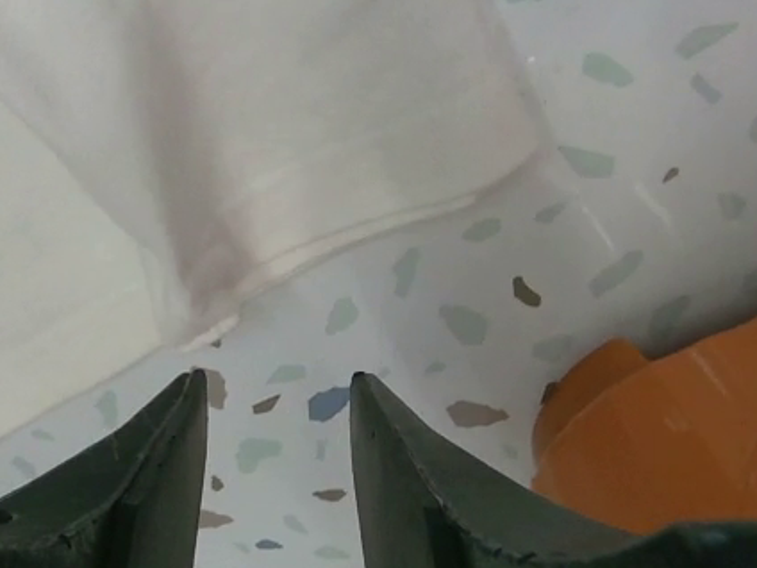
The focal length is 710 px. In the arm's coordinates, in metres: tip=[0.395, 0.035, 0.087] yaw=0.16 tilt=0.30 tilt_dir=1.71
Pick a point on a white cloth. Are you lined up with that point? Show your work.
White cloth: pixel (241, 61)
Where the gripper would land: (276, 223)
Error right in the picture ≈ -0.009 m
Error up in the picture ≈ 0.048 m
Picture right, in the arm's axes = (cos(yaw), sin(yaw)) = (cos(0.16), sin(0.16)) = (0.987, 0.159)
Picture up, in the arm's axes = (-sin(yaw), cos(yaw)) = (-0.159, 0.987)
Move = error right × picture right + error up × picture up = -0.009 × (0.987, 0.159) + 0.048 × (-0.159, 0.987) = (-0.017, 0.046) m
Target = tip + move = (0.395, 0.035) + (-0.017, 0.046) = (0.378, 0.081) m
Distance to move = √((-0.017)² + 0.046²) = 0.049 m
Lined up (within 0.02 m)? 0.049 ≥ 0.02, so no
